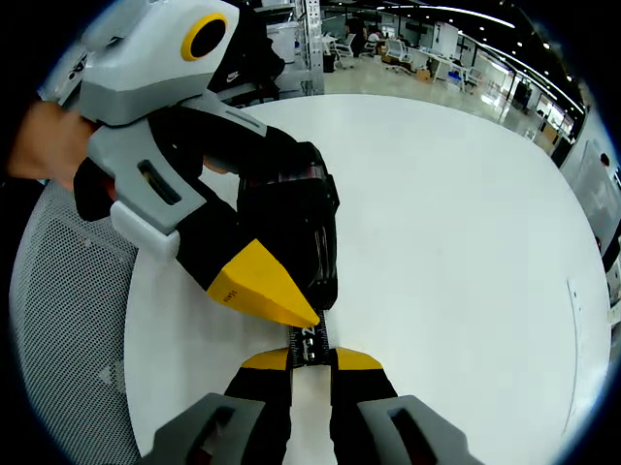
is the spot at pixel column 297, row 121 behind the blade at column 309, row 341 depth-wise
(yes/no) yes
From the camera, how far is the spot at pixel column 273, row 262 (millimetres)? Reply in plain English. The distance between the lens and the spot at pixel column 273, row 262 is 81 mm.
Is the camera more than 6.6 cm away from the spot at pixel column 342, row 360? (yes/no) yes
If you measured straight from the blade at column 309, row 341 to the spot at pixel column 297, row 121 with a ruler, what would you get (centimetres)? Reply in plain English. Going straight from the blade at column 309, row 341 to the spot at pixel column 297, row 121 covers 29.2 cm.
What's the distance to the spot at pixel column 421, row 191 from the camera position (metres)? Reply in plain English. Measured from the camera, the spot at pixel column 421, row 191 is 0.178 m away.
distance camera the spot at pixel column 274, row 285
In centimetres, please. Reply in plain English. Seen from the camera, the spot at pixel column 274, row 285 lies at a depth of 7.9 cm.
